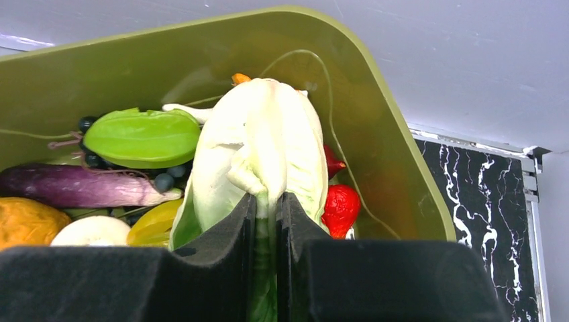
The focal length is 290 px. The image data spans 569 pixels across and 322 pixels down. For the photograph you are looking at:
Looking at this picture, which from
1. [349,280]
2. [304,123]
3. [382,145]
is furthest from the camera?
[382,145]

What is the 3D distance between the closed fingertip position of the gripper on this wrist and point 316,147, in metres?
0.038

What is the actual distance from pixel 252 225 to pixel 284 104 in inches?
3.09

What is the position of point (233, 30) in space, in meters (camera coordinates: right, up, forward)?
(-0.044, 0.114, 0.248)

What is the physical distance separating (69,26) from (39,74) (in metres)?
0.168

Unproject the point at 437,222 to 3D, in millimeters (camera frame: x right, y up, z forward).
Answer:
(113, -43, 213)

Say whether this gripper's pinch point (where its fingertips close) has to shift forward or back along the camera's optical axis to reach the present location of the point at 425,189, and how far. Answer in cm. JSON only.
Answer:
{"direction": "forward", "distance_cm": 6.8}

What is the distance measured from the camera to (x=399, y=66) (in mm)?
329

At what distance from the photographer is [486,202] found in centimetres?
40.7

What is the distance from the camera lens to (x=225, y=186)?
0.153 metres

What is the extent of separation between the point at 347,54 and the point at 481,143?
0.312 metres

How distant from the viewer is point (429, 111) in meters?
0.401

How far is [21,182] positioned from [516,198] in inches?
23.56

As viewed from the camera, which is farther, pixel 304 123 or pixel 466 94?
pixel 466 94

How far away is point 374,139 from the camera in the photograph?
0.264 m

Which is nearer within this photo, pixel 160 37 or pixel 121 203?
pixel 160 37

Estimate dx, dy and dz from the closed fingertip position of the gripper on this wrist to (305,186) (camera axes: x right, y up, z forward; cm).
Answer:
(1.9, 0.5, 0.0)

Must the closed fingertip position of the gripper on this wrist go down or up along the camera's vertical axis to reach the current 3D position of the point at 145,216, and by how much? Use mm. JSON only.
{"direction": "down", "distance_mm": 35}

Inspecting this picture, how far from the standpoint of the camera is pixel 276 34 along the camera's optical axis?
0.870 feet

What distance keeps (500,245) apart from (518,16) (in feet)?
0.959

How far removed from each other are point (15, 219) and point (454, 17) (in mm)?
414

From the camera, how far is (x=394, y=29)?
0.923ft

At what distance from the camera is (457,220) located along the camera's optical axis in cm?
39.3

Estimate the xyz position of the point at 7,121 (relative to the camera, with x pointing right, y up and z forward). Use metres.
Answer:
(-0.239, 0.036, 0.248)

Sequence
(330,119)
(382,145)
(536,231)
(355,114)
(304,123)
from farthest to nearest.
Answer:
(536,231) > (330,119) > (355,114) > (382,145) > (304,123)

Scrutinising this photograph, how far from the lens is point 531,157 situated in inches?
17.81

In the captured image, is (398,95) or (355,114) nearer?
(355,114)
